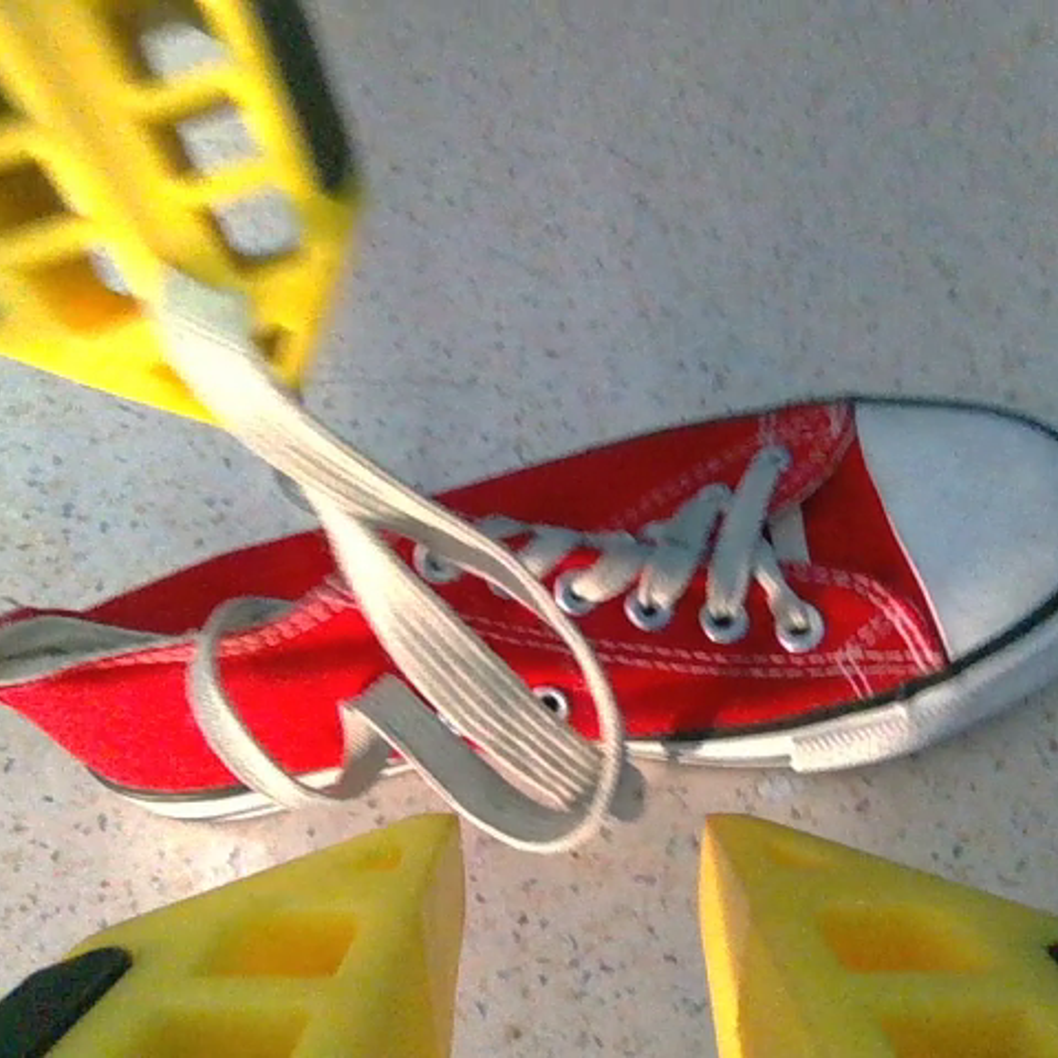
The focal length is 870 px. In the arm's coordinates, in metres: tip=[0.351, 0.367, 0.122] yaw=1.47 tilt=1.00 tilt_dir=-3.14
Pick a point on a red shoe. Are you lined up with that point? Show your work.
Red shoe: pixel (807, 585)
Spot straight below the gripper: (658, 954)
Error right in the image ≈ 0.038 m
Error up in the image ≈ 0.066 m
Image right, in the arm's axes = (cos(yaw), sin(yaw)) = (cos(1.47), sin(1.47)) = (0.101, 0.995)
Image up, in the arm's axes = (-sin(yaw), cos(yaw)) = (-0.995, 0.101)
Move = error right × image right + error up × image up = 0.038 × (0.101, 0.995) + 0.066 × (-0.995, 0.101) = (-0.062, 0.044) m
Target = tip + move = (0.351, 0.367) + (-0.062, 0.044) = (0.289, 0.411) m
Distance to move = √((-0.062)² + 0.044²) = 0.076 m
Lined up (within 0.02 m)? 0.076 ≥ 0.02, so no
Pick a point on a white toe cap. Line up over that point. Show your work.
White toe cap: pixel (992, 501)
Spot straight below the gripper: (658, 954)
Error right in the image ≈ 0.077 m
Error up in the image ≈ 0.079 m
Image right, in the arm's axes = (cos(yaw), sin(yaw)) = (cos(1.47), sin(1.47)) = (0.101, 0.995)
Image up, in the arm's axes = (-sin(yaw), cos(yaw)) = (-0.995, 0.101)
Move = error right × image right + error up × image up = 0.077 × (0.101, 0.995) + 0.079 × (-0.995, 0.101) = (-0.071, 0.085) m
Target = tip + move = (0.351, 0.367) + (-0.071, 0.085) = (0.280, 0.452) m
Distance to move = √((-0.071)² + 0.085²) = 0.111 m
Already lined up (within 0.02 m)? 0.111 ≥ 0.02, so no
